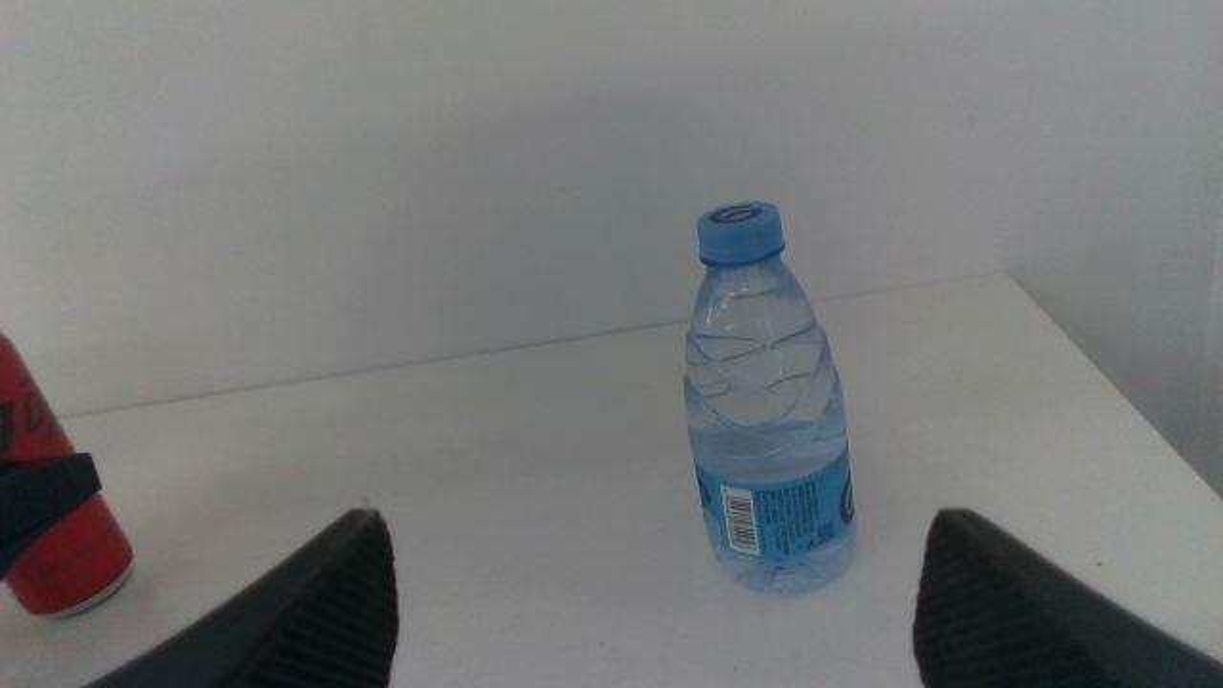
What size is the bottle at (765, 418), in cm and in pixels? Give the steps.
Actual size ≈ 16.2 cm
Endpoints: (745, 203), (782, 591)
Size in the image = √((782 - 745)² + (591 - 203)²) = 390 px
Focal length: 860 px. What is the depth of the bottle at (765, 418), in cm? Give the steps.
Distance from the camera = focal length · actual size / size in the image = 860 · 16.2 / 390 = 35.7 cm
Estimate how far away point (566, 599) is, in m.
0.39
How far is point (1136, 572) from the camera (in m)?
0.35
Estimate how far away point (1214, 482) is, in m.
0.63
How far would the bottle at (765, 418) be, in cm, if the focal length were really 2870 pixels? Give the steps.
Distance from the camera = focal length · actual size / size in the image = 2870 · 16.2 / 390 = 119.2 cm
